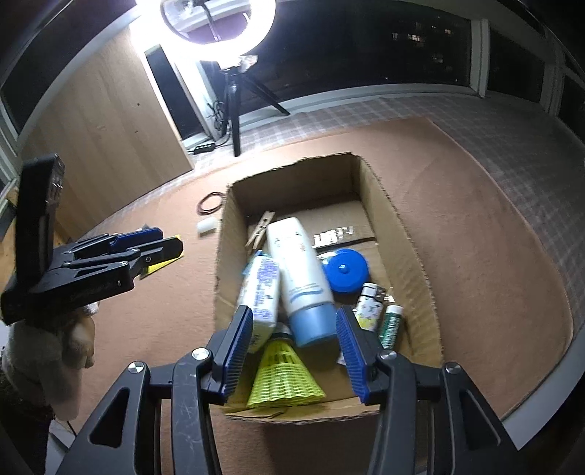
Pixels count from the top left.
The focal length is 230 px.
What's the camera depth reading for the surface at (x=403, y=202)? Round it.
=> 11 inches
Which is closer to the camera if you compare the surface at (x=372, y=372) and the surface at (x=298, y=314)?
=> the surface at (x=372, y=372)
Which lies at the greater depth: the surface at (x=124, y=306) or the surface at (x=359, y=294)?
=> the surface at (x=124, y=306)
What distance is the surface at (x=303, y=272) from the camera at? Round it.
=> 8 inches
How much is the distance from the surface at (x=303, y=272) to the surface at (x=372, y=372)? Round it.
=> 6 inches
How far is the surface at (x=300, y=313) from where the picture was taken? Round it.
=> 8 inches
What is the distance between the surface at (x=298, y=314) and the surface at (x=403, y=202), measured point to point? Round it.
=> 8 inches
